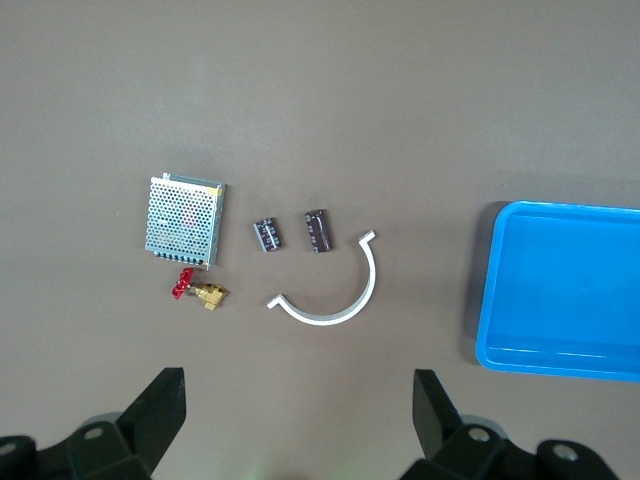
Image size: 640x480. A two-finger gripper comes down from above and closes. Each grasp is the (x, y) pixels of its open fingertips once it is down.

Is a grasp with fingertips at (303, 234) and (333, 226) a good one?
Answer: Yes

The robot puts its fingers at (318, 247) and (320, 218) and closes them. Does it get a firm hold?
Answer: No

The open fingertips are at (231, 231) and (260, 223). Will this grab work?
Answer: No

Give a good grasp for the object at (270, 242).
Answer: [[255, 238], [283, 228]]

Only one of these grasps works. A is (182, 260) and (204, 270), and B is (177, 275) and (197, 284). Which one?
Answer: B

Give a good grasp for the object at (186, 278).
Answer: [[176, 275], [199, 284]]

